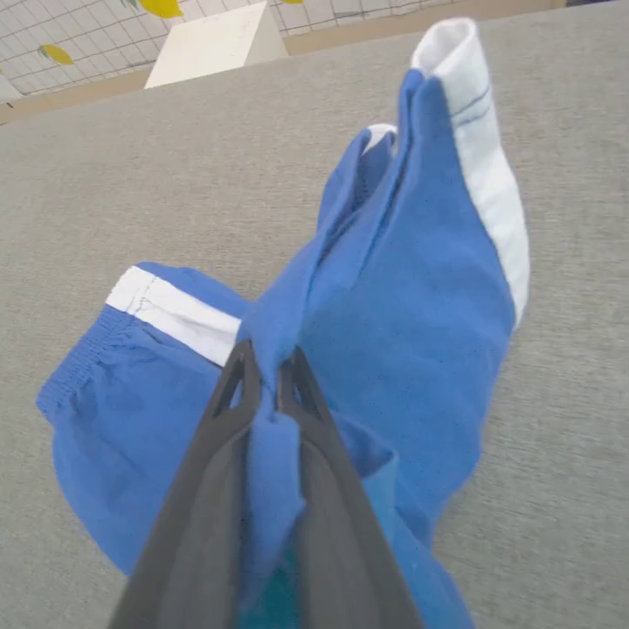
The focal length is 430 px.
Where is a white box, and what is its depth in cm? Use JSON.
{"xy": [221, 42], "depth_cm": 77.4}
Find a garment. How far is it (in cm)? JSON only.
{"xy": [396, 298], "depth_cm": 12.6}
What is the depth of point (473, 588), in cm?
16.1
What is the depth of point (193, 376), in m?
0.194
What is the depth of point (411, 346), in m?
0.132
